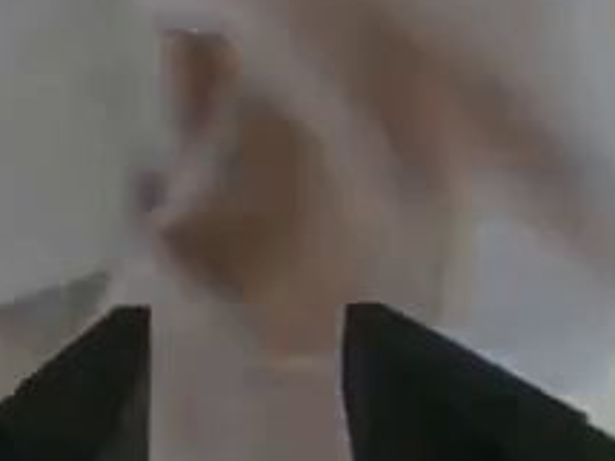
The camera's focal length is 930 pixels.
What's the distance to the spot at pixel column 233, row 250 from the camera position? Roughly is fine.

Roughly 20 centimetres.

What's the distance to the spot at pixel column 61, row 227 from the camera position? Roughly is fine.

Roughly 19 centimetres.

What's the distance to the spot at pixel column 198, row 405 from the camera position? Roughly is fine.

Roughly 21 centimetres.

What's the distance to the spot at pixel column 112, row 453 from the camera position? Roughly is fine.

Roughly 7 centimetres.

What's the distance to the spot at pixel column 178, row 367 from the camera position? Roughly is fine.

Roughly 21 centimetres.

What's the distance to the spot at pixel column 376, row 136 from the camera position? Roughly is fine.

Roughly 19 centimetres.

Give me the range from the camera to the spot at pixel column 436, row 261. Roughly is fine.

Roughly 21 centimetres.

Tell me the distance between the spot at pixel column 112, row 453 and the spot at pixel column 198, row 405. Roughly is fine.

Roughly 14 centimetres.

